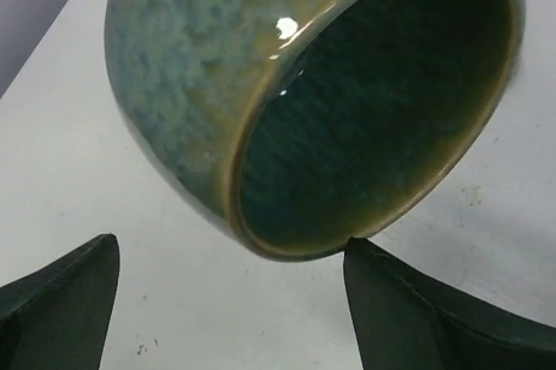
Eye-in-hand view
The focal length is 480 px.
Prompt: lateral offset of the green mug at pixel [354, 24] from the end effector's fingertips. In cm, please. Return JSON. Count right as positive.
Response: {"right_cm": 4.0}

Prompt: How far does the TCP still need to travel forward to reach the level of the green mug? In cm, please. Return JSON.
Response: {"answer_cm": 5.6}

